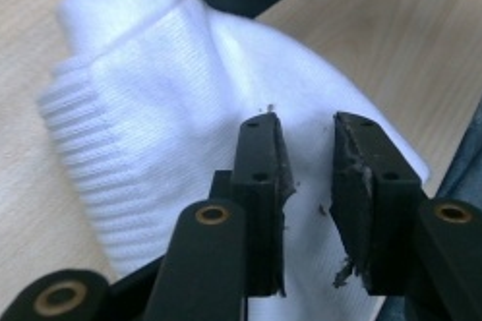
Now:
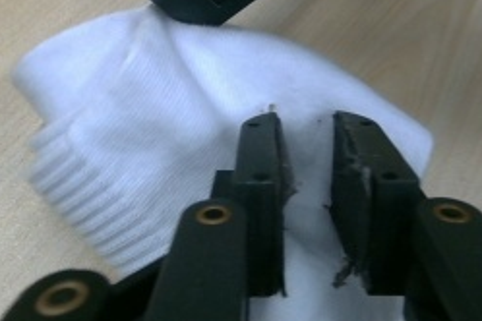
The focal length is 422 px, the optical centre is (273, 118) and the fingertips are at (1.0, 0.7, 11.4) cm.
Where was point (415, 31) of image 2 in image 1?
[366, 12]
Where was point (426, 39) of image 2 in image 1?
[376, 21]
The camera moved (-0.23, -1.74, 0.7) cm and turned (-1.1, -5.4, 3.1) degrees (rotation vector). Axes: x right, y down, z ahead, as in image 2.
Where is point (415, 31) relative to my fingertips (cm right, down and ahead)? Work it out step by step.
In image 1: (366, 12)
Lens distortion: small
With the camera's turn undone = (366, 12) rotated by (1.1, 5.4, -3.1) degrees = (403, -6)
Shift in y = -6 − 31 = -37 px
Pixels from centre = -6 − 118 = -124 px
Depth = (focal length × move down − pixels from centre × move ahead) ÷ shift = (422 × (-1.74) − (-124) × 0.7) ÷ (-37) = (-734.28 − (-86.8)) ÷ (-37) = -647.48 ÷ (-37) = 17.5 cm
Right of the camera = (x − centre x) × depth ÷ focal length = (415 − 273) × 17.5 ÷ 422 = 5.9 cm
Down from the camera = (y − centre y) × depth ÷ focal length = (31 − 118) × 17.5 ÷ 422 = -3.6 cm
From the fingertips = (right, down, depth) − fingertips = (5.9, -3.6, 17.5) − (1.0, 0.7, 11.4) = (4.9, -4.3, 6.1) cm
Between the fingers? no
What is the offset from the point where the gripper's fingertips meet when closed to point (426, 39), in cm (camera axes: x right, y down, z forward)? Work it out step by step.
In image 1: (376, 21)
Lens distortion: small
With the camera's turn undone = (376, 21) rotated by (1.1, 5.4, -3.1) degrees = (414, 3)
Shift in y = 3 − 39 = -36 px
Pixels from centre = 3 − 118 = -115 px
Depth = (focal length × move down − pixels from centre × move ahead) ÷ shift = (422 × (-1.74) − (-115) × 0.7) ÷ (-36) = (-734.28 − (-80.5)) ÷ (-36) = -653.78 ÷ (-36) = 18.2 cm
Right of the camera = (x − centre x) × depth ÷ focal length = (426 − 273) × 18.2 ÷ 422 = 6.6 cm
Down from the camera = (y − centre y) × depth ÷ focal length = (39 − 118) × 18.2 ÷ 422 = -3.4 cm
From the fingertips = (right, down, depth) − fingertips = (6.6, -3.4, 18.2) − (1.0, 0.7, 11.4) = (5.6, -4.1, 6.8) cm
Between the fingers? no
